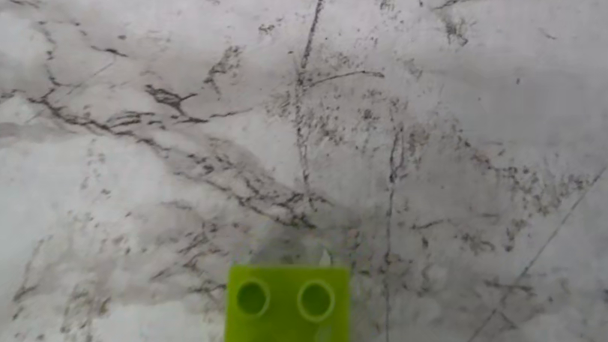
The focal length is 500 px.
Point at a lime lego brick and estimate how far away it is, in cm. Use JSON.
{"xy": [286, 321], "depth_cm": 12.5}
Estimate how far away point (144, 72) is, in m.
0.170
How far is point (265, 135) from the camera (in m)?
0.160
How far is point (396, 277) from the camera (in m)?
0.145
